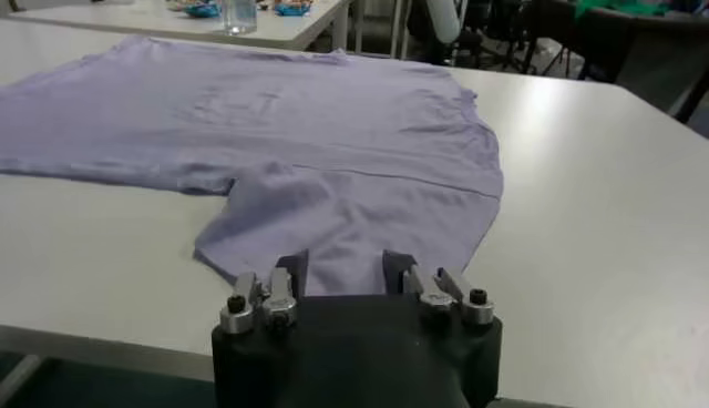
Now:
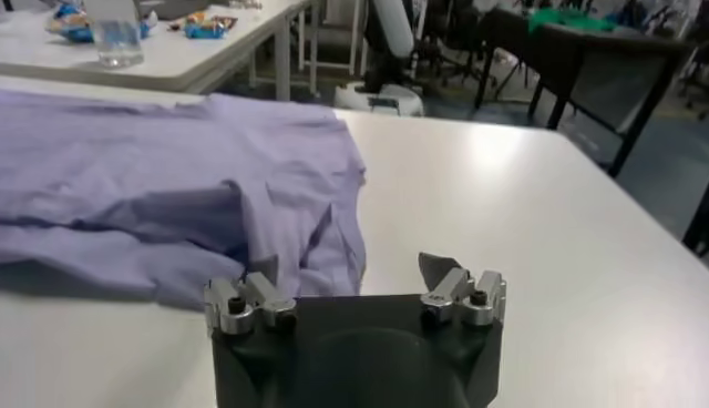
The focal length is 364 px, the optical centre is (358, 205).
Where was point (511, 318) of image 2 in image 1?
[602, 120]
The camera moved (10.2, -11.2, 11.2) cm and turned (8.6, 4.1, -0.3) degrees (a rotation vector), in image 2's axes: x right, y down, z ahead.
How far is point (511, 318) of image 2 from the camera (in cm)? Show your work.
Match in image 1: (602, 120)
Lens distortion: small
Without the rotation = (602, 120) rotated by (-8.6, -4.1, 0.3) degrees = (561, 180)
Disparity in y = 180 - 318 = -138 px
Pixels from centre = 180 - 205 = -25 px
Depth = (focal length × move down - pixels from centre × move ahead) / disparity = (364 × (-11.2) - (-25) × 11.2) / (-138) = (-4076.8 - (-280)) / (-138) = -3796.8 / (-138) = 27.5 cm
